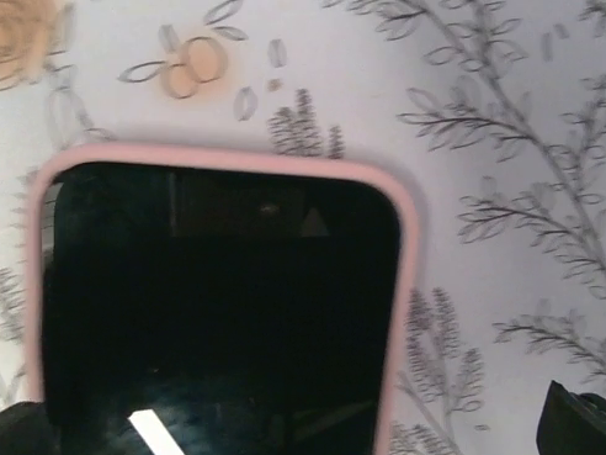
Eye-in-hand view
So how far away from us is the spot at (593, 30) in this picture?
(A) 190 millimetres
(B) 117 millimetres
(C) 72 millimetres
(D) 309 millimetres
(B)
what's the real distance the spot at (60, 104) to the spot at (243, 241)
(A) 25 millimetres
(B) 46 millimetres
(B)
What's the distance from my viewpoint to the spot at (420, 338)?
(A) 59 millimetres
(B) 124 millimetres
(B)
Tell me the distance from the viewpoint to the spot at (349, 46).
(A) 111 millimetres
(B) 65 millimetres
(A)
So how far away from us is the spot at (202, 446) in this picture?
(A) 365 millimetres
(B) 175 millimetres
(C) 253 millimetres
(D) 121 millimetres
(D)
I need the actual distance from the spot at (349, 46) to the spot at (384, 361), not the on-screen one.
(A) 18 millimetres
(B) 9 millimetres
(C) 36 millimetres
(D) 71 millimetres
(D)
